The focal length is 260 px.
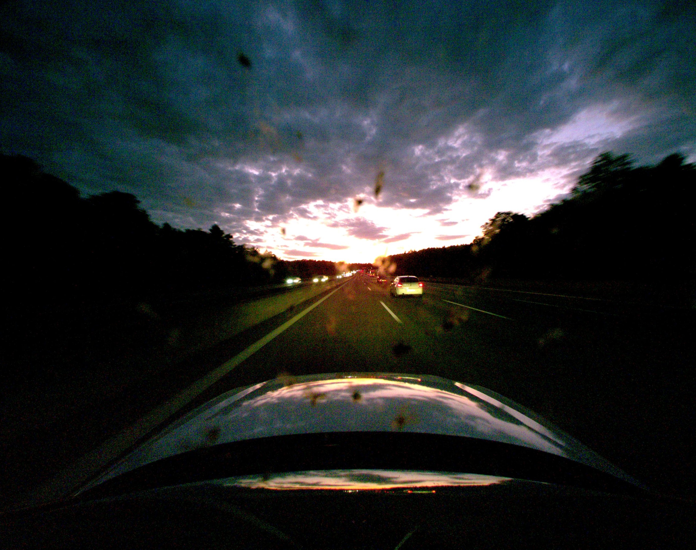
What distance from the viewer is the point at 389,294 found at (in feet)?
61.9

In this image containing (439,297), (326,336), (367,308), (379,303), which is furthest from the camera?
(439,297)

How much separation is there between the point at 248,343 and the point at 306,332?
153cm

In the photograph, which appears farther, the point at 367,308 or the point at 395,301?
the point at 395,301

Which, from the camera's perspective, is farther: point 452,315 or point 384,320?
point 452,315

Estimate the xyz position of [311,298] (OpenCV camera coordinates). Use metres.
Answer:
(-2.71, 1.62, 16.94)

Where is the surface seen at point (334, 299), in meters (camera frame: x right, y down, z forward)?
(-1.10, 1.59, 15.81)

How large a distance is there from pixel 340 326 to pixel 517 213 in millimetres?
63769

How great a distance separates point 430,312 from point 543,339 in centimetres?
446

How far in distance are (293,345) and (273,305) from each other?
17.1 feet

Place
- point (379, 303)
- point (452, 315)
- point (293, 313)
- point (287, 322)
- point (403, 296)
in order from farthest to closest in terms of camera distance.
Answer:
point (403, 296) > point (379, 303) > point (293, 313) > point (452, 315) > point (287, 322)

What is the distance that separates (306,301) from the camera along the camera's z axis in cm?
1488

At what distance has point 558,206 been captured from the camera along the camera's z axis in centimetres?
5559

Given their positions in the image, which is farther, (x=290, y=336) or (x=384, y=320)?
(x=384, y=320)

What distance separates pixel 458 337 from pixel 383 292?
15.0m

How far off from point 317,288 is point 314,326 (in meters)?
14.4

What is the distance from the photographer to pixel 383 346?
5.48 metres

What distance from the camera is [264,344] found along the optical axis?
5750 millimetres

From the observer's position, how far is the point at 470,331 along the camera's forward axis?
260 inches

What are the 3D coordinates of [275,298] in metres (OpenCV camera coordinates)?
(-3.24, 1.03, 10.96)

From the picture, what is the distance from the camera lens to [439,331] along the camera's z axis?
672 centimetres

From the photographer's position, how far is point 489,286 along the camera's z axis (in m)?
25.4

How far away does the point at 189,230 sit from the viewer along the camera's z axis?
247 feet
